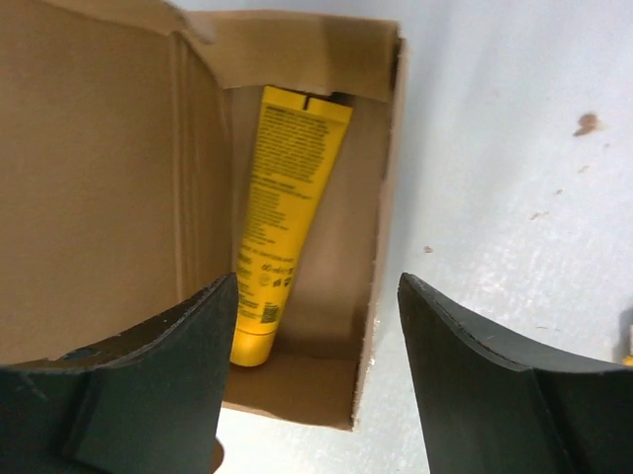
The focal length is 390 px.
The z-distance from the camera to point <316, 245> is 228 mm.
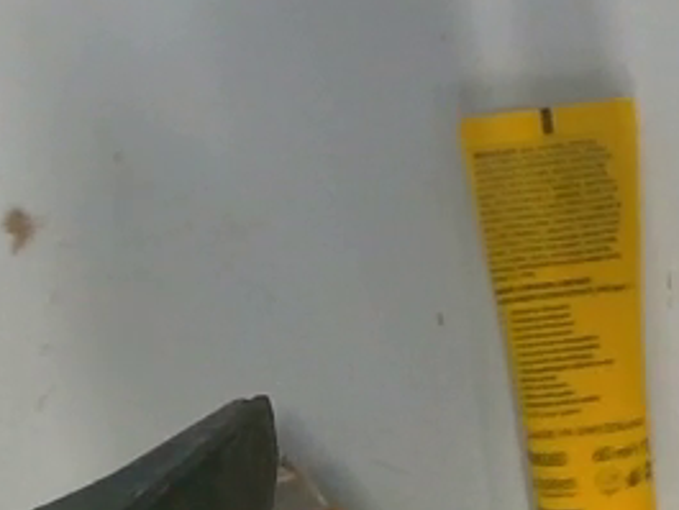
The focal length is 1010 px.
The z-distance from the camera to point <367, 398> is 284 mm.
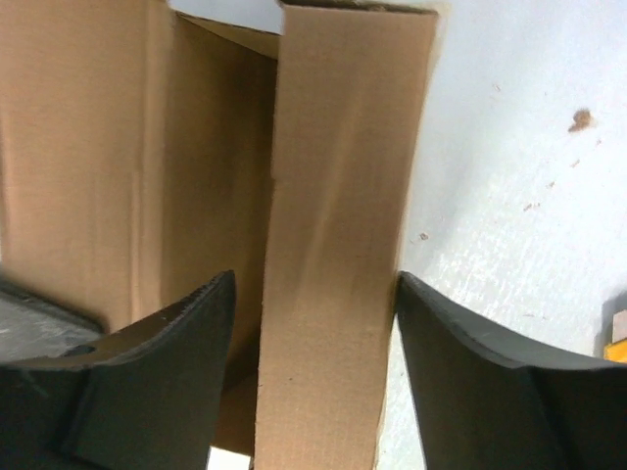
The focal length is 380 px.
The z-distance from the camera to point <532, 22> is 190 mm.
